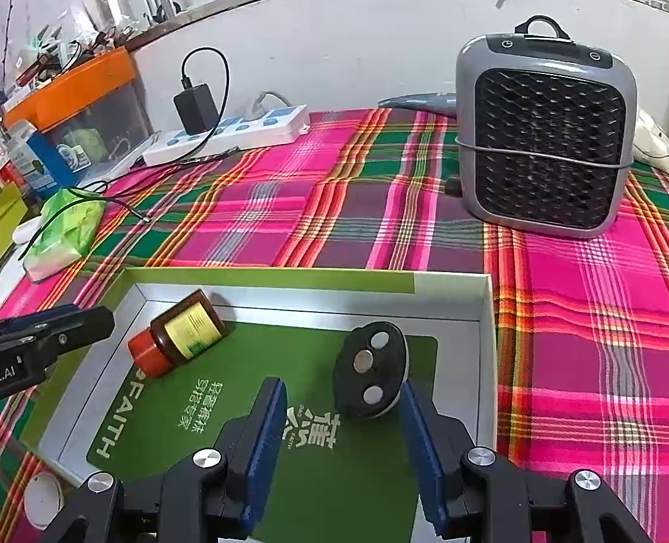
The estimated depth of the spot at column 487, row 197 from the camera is 22.2 centimeters.
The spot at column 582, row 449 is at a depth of 12.2 centimeters.
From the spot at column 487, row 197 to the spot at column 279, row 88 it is 49.7 centimeters.
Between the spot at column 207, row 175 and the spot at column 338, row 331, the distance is 29.2 centimeters.
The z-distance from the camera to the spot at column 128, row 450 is 16.4 centimeters.
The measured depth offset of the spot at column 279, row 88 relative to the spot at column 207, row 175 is 18.2 centimeters.
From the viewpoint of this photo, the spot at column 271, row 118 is 42.7 centimeters away.
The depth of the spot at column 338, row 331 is 20.0 centimeters.
